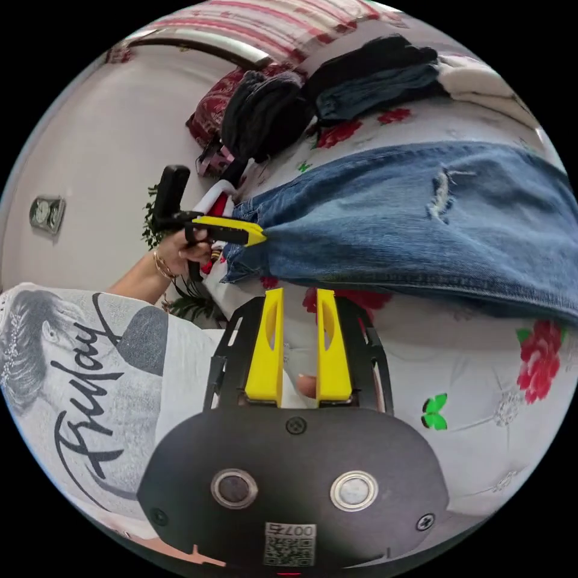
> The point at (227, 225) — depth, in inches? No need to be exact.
8
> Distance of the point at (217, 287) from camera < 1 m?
Yes.
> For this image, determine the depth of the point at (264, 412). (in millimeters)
48
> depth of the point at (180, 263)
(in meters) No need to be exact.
0.26
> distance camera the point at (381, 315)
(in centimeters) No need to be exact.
14
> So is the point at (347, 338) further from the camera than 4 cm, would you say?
Yes.
